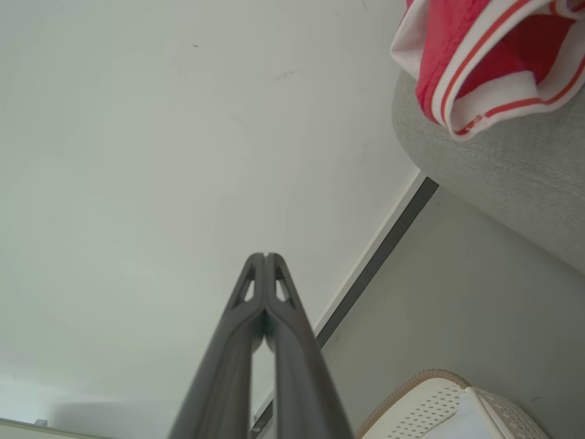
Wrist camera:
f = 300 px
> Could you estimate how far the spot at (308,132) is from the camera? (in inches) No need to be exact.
Somewhere near 24 inches.
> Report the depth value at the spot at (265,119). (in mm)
It's about 595 millimetres away.
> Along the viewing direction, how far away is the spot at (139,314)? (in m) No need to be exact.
The depth is 0.74 metres.
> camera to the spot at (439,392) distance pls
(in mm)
Around 419 millimetres.
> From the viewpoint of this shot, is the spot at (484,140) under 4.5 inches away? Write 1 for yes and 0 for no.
0
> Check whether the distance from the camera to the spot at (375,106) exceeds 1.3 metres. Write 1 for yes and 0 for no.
0
